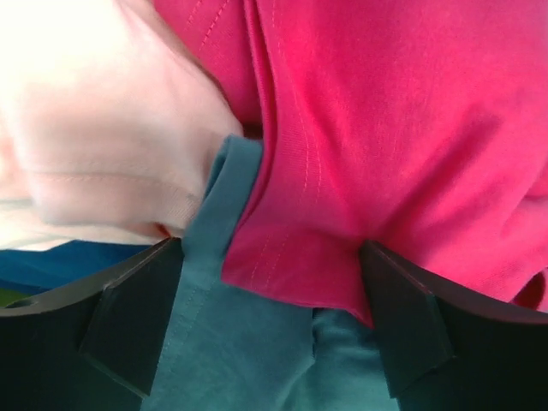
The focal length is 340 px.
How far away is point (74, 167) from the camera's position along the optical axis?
10.6 centimetres

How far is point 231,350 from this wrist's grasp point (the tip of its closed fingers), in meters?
0.050

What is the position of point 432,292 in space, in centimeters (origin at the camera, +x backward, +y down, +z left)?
(-8.5, 2.2, -4.0)

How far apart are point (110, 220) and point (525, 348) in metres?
0.116

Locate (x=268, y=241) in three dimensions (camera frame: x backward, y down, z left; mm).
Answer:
(-129, 14, 3)

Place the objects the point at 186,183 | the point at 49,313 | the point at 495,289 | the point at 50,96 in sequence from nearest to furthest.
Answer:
the point at 49,313
the point at 50,96
the point at 186,183
the point at 495,289

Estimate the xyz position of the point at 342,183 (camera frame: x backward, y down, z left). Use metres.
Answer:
(-0.125, -0.008, -0.025)

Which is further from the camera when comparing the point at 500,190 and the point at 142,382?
the point at 500,190

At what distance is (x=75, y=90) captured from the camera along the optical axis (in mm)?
99

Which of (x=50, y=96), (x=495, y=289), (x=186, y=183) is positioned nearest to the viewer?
(x=50, y=96)

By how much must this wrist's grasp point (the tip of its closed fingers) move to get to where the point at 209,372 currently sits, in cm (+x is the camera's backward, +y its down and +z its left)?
(-0.4, 5.9, 2.8)

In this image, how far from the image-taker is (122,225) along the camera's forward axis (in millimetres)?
121

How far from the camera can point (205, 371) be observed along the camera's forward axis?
6.03 inches

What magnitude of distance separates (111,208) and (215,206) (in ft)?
0.116

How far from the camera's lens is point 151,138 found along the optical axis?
109 mm

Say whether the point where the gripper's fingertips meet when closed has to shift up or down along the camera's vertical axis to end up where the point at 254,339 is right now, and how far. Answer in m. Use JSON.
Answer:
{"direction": "down", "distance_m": 0.041}

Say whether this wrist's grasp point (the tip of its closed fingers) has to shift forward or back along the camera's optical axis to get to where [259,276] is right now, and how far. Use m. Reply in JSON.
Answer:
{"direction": "back", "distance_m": 0.019}

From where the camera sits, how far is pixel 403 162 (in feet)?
0.398

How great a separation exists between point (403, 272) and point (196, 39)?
0.320 ft

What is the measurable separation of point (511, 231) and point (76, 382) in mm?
159

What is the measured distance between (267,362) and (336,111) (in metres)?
0.110

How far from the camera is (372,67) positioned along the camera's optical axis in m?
0.111

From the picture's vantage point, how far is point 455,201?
0.415ft

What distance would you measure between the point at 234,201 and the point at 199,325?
65 mm

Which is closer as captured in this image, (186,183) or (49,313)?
(49,313)

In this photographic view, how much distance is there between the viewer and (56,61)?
95mm
